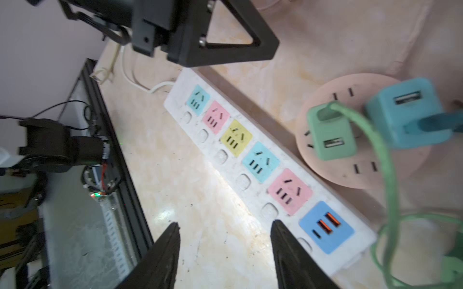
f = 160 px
If the blue plug at [405, 120] is handed over to where the green plug at [330, 134] sits, which way does it travel in the image, left or right?
left
Suppose I rotate this shot 90° counterclockwise to make it portrait. Will the green plug at [330, 134] sit higher or lower in the frame than the blue plug at [405, 120]?
lower
Relative to the blue plug at [405, 120], does the round pink socket hub belong to the background or the foreground of the shot?
the background
If you index the photo as a matrix with rows counted from the top, does the round pink socket hub sit in an earlier row than the green plug at [330, 134]?
no
Is the gripper's right side, from the camera's view, the side facing the round pink socket hub?
yes
